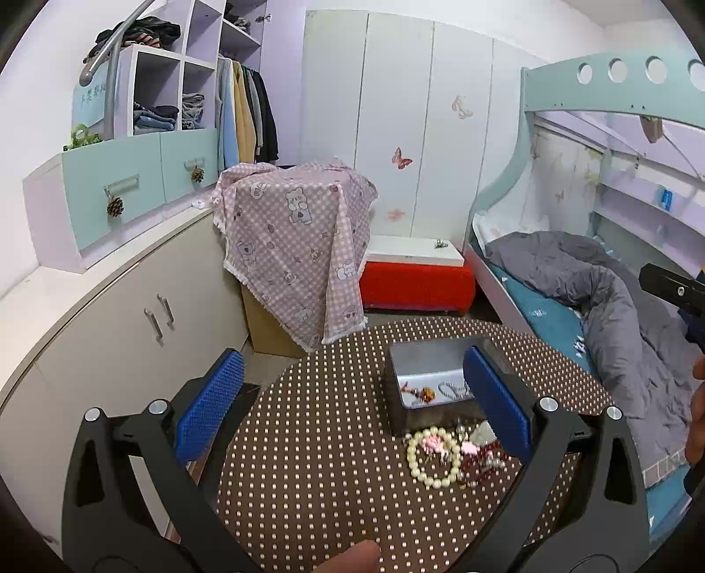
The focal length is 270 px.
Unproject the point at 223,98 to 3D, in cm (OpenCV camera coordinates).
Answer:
(-54.6, -73.0, 87.2)

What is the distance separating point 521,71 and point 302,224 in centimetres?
168.3

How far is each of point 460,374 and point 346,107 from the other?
150.3cm

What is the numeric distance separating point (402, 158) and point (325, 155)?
45.6cm

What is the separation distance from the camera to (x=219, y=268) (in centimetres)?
93.6

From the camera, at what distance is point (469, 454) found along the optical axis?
23.3 centimetres

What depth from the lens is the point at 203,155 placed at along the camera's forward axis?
0.851 meters

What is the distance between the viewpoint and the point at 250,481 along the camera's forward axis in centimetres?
19.8

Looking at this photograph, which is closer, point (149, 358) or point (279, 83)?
point (149, 358)

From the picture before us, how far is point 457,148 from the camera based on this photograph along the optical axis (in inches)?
56.61

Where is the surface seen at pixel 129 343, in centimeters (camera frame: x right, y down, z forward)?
(-53.3, 16.7, 46.4)

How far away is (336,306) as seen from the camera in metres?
0.971

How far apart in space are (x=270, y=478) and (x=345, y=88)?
167.2cm

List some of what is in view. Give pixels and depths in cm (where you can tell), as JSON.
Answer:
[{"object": "round brown polka-dot table", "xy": [317, 441], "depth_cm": 25.4}, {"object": "cream bead bracelet", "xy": [433, 458]}, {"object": "grey metal box", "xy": [433, 352], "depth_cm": 32.5}, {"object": "low cabinet", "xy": [109, 317]}, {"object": "red bench", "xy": [417, 281], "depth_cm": 147.0}]

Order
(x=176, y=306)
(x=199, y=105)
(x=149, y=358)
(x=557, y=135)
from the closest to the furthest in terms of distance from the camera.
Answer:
(x=149, y=358) < (x=176, y=306) < (x=199, y=105) < (x=557, y=135)

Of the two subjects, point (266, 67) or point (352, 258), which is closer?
point (352, 258)

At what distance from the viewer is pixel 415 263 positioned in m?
1.469

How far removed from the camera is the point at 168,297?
635 mm
